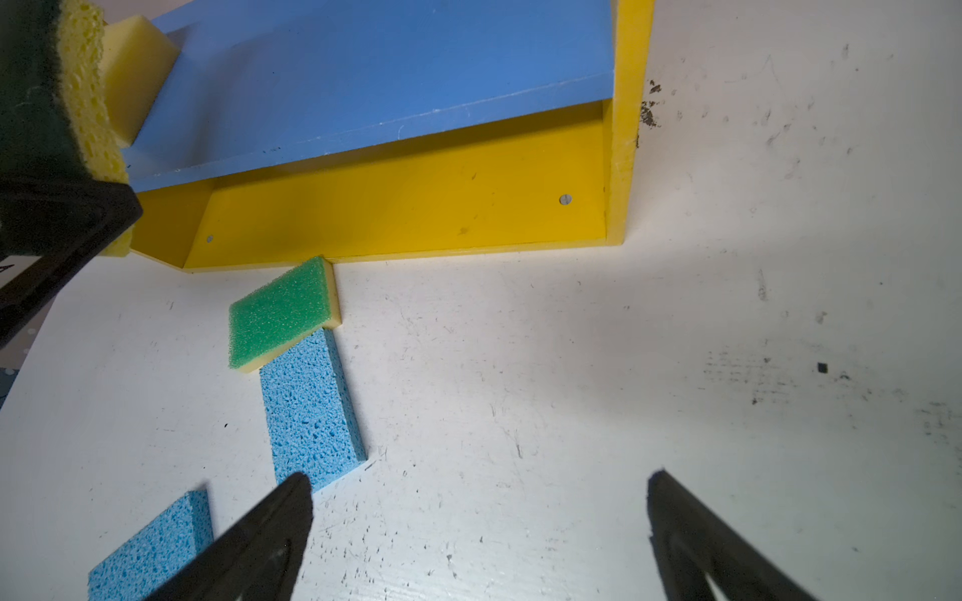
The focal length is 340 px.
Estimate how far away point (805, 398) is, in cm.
19.7
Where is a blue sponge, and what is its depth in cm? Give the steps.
Position in the image: (312, 424)
Edge pixels: (289, 350), (326, 484)
Apparent span = sqrt((326 - 289)^2 + (484 - 350)^2) = 139 px
True span: about 11.8 cm
Distance from the camera = focal length * true span / apparent span = 340 * 11.8 / 139 = 28.9 cm
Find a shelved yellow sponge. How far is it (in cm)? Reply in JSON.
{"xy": [138, 59], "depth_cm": 26.7}
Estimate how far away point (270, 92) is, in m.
0.222
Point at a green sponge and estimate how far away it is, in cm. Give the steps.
Position in the image: (292, 307)
Edge pixels: (229, 343), (334, 286)
Apparent span = sqrt((334 - 229)^2 + (343 - 286)^2) = 119 px
True span: about 12.0 cm
Distance from the camera = focal length * true span / apparent span = 340 * 12.0 / 119 = 34.3 cm
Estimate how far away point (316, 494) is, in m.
0.275
